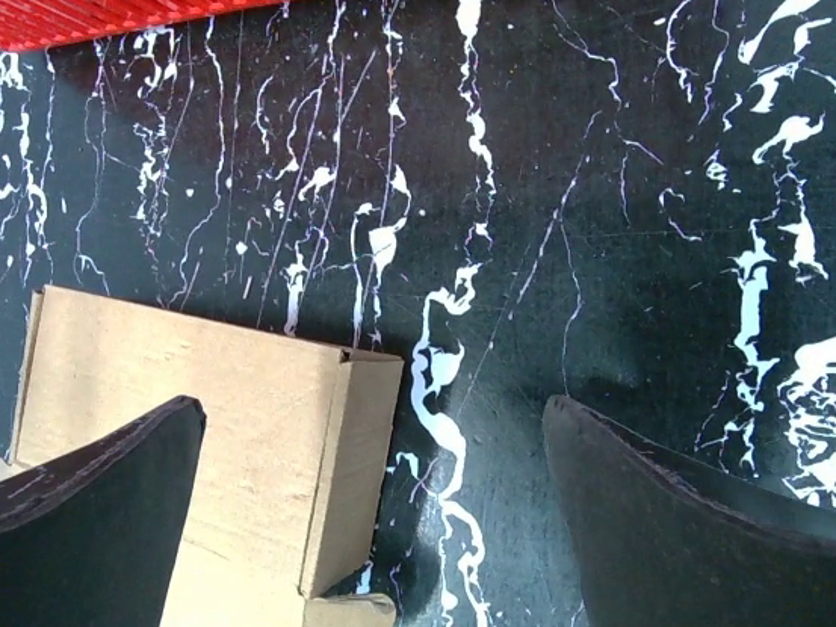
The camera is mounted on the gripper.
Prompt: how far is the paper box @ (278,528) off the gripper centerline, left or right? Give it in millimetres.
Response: 37 left

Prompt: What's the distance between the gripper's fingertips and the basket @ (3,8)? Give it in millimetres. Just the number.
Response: 315

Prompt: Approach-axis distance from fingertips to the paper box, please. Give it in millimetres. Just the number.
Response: 8

